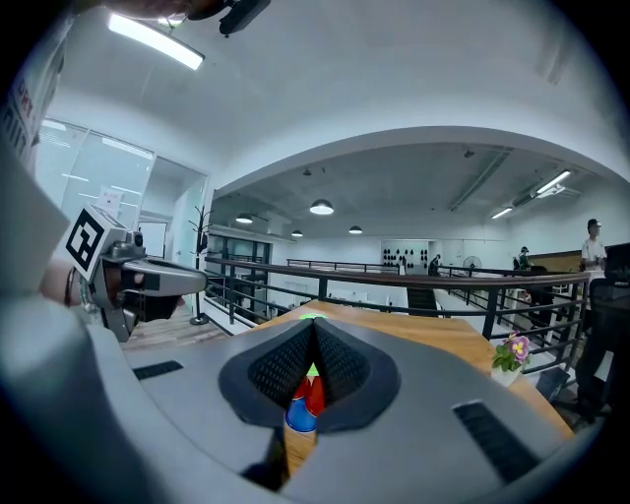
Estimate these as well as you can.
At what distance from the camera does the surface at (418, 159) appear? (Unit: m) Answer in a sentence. It's about 2.68 metres away.
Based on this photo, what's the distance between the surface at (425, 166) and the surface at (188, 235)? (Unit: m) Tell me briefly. Best guess: 5.15 metres.
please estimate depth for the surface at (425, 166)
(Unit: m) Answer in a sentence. I'd say 2.84 metres.
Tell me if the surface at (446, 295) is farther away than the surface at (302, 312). Yes.
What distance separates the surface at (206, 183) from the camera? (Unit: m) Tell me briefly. Depth: 2.00 metres.
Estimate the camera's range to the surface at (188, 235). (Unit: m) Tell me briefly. Roughly 2.08 metres.
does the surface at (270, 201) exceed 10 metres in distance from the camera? No.
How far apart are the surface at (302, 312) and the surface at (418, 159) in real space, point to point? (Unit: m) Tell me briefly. Just about 3.84 metres.
